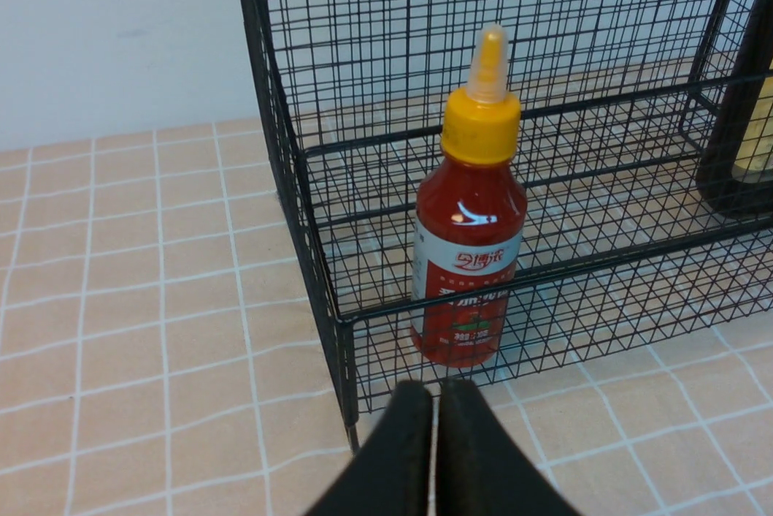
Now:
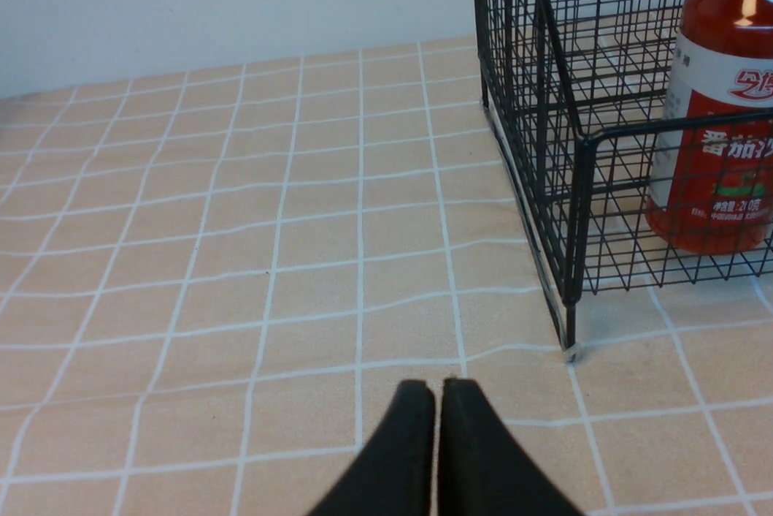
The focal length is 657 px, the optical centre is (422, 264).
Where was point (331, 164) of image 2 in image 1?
[131, 267]
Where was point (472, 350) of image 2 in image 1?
[274, 460]
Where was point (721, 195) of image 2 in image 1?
[459, 330]
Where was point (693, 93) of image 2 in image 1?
[429, 263]
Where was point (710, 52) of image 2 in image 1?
[437, 238]
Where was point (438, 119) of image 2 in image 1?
[236, 212]
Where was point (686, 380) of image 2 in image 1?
hidden
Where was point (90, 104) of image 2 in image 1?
out of view
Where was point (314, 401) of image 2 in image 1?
out of view
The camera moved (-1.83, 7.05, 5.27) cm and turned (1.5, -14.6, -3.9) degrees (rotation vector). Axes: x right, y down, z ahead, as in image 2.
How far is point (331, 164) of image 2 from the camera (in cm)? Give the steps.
In image 1: (131, 267)
Lens distortion: small
With the camera's turn undone = (131, 267) rotated by (-1.5, 14.6, 3.9) degrees = (314, 271)
Parallax in y = 271 - 164 = 107 px
Pixels from centre = 271 - 264 = 7 px
Depth = (focal length * move down - pixels from centre * move ahead) / parallax = (657 * 7.05 - 7 * 5.27) / 107 = (4631.85 - 36.89) / 107 = 4594.96 / 107 = 42.9 cm
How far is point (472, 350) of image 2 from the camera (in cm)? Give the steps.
In image 1: (274, 460)
Lens distortion: small
With the camera's turn undone = (274, 460) rotated by (-1.5, 14.6, 3.9) degrees = (430, 469)
Parallax in y = 469 - 350 = 119 px
Pixels from centre = 469 - 264 = 205 px
Depth = (focal length * move down - pixels from centre * move ahead) / parallax = (657 * 7.05 - 205 * 5.27) / 119 = (4631.85 - 1080.35) / 119 = 3551.5 / 119 = 29.8 cm
